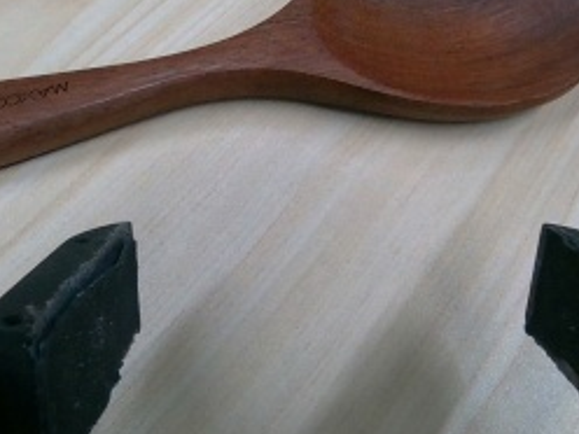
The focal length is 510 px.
Prompt: Looking at this photo, what's the depth of the wooden spoon seen at 262,57? I need it in mm.
Response: about 135 mm

Prompt: Given 50 mm, is point 206,374 nearer the camera than that? Return a boolean.
Response: false

Prompt: What's the camera's distance to point 17,248? I need it in mm.
Response: about 122 mm

Prompt: How far would I have to move to get from the wooden spoon seen at 262,57 to point 412,334 in a straight line? I need it in mm.
Response: about 81 mm

Prompt: In terms of distance from the camera, does point 78,31 exceed point 412,334? Return a boolean.
Response: true

Prompt: What is the depth value of point 250,213? I need it in mm.
Response: about 130 mm

Prompt: For this image, determine the depth of point 164,141. I need it in mm.
Response: about 138 mm

Prompt: Can you measure point 78,31 to point 206,374? I need it in mm.
Response: about 110 mm

